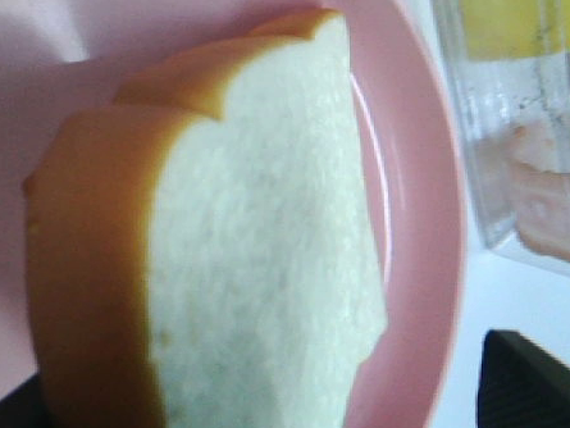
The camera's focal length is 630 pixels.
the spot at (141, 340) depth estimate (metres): 0.077
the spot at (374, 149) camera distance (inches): 8.6
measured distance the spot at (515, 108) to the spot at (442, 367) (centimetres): 10.8
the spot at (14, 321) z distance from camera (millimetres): 152
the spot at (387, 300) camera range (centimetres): 23.5
